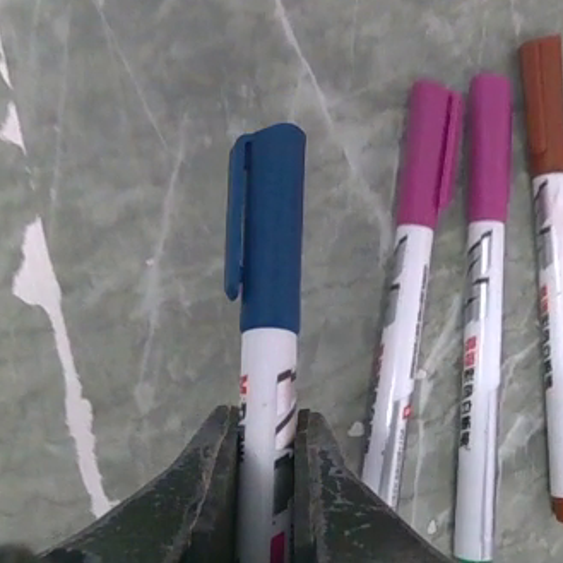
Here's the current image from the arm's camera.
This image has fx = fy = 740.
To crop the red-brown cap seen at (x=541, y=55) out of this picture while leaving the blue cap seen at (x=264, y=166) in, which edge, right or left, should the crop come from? right
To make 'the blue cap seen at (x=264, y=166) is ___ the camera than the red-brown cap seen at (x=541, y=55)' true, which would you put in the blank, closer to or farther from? closer to
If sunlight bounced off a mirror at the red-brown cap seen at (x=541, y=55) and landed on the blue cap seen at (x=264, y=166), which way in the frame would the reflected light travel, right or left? left
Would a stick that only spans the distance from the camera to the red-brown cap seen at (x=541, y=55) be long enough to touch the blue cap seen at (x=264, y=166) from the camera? yes
